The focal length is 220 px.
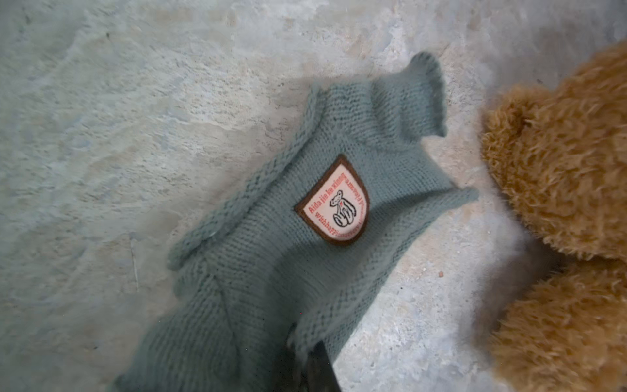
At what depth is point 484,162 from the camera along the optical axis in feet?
0.499

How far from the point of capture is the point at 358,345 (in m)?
0.123

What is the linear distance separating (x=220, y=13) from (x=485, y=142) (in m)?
0.187

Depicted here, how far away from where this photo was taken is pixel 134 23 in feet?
0.379

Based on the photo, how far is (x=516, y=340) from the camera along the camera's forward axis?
0.123m

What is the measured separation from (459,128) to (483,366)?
5.73 inches

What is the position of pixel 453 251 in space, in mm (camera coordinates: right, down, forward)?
(98, 26, 141)

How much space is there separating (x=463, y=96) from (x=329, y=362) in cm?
18.1

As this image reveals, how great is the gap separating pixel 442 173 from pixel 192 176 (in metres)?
0.134

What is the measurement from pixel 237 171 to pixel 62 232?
84 millimetres

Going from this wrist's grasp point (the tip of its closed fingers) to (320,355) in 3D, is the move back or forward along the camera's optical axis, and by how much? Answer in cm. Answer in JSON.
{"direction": "back", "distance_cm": 2.2}

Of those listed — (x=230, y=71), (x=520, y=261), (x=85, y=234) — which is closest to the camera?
(x=85, y=234)

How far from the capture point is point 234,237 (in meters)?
0.098

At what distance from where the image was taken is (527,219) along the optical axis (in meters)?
0.144

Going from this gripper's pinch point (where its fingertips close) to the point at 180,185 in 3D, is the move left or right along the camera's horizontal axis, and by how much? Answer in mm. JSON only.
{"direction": "left", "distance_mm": 62}

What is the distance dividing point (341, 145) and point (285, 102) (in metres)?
0.048

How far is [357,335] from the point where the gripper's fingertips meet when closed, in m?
0.047

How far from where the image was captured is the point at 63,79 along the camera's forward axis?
0.351 feet

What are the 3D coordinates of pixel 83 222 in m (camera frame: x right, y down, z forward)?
(-0.103, 0.006, 0.103)

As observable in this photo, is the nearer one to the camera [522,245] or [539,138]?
[539,138]

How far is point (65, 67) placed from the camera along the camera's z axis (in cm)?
10.8

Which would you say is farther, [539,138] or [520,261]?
[520,261]

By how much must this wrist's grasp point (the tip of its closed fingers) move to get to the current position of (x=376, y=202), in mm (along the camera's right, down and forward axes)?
(39, -53, 17)

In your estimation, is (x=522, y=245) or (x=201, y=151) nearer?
(x=201, y=151)

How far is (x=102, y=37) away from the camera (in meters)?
0.112

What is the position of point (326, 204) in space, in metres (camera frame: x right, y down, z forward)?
(0.011, -0.001, 0.102)

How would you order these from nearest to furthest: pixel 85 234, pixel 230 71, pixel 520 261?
pixel 85 234, pixel 230 71, pixel 520 261
